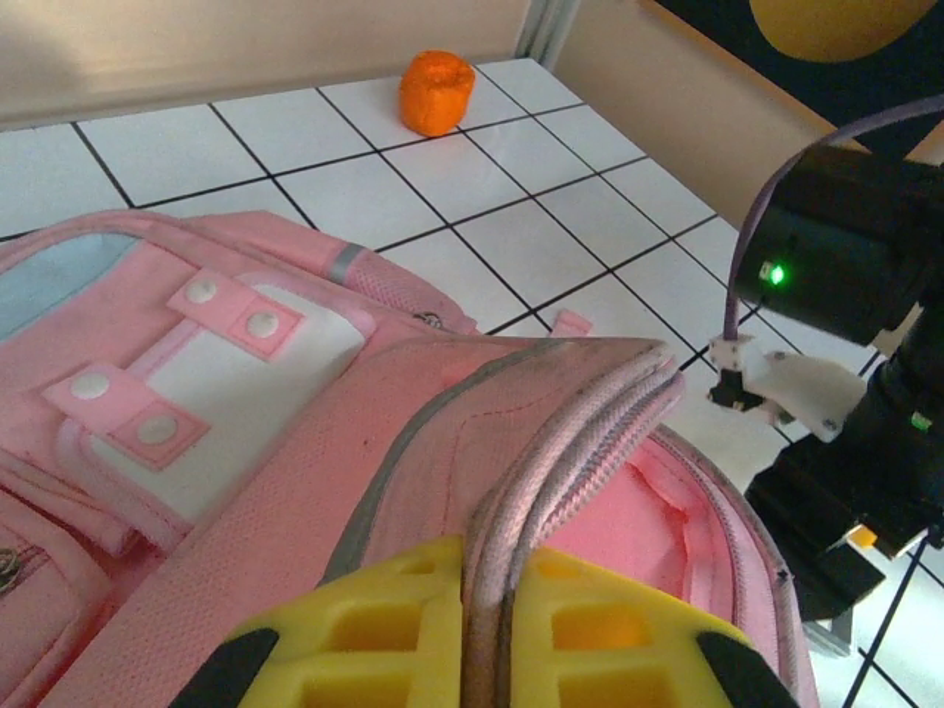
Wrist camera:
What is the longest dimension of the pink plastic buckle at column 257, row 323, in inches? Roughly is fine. 2 inches
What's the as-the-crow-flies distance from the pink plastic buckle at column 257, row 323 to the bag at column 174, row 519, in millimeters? 99 millimeters
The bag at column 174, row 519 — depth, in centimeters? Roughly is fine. 19 centimeters
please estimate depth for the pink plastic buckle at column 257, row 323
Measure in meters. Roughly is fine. 0.26 meters
